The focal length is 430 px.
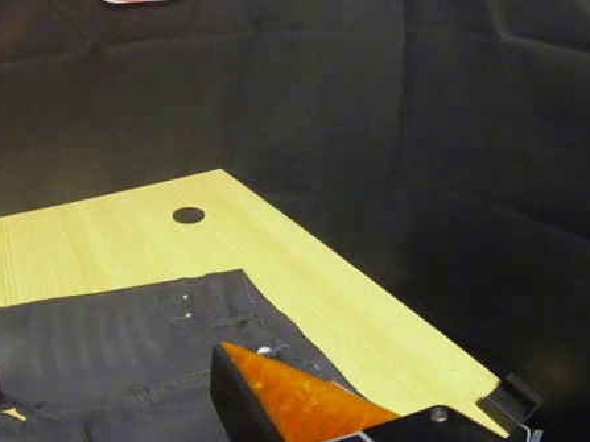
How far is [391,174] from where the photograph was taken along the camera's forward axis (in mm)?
866

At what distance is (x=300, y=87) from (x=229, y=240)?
1.128ft

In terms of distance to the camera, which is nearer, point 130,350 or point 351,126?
point 130,350

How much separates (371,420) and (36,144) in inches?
24.06

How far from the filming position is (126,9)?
0.493 meters

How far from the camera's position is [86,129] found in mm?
564

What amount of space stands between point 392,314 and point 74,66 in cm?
56.6

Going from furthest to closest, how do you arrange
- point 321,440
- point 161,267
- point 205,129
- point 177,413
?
point 205,129
point 161,267
point 177,413
point 321,440

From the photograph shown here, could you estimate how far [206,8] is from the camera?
573 mm

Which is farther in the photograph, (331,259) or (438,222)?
(438,222)

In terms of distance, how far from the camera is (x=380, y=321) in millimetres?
490

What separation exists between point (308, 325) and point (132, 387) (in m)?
0.204

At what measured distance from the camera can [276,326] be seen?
457mm

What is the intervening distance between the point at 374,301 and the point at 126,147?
46.1cm

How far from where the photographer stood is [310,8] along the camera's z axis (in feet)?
2.171

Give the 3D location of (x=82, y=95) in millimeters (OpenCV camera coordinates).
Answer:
(-299, -208, 528)

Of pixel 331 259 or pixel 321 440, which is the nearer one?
pixel 321 440

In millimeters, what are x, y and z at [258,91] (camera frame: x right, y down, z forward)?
(-56, -258, 729)

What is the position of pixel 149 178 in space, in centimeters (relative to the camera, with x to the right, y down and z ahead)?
(-24.9, -8.2, 69.3)

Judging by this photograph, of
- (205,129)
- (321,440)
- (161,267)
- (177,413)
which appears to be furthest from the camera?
(205,129)

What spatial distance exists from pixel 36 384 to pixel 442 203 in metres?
0.762

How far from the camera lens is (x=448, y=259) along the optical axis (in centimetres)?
86.1

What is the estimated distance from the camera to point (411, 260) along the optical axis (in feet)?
3.011
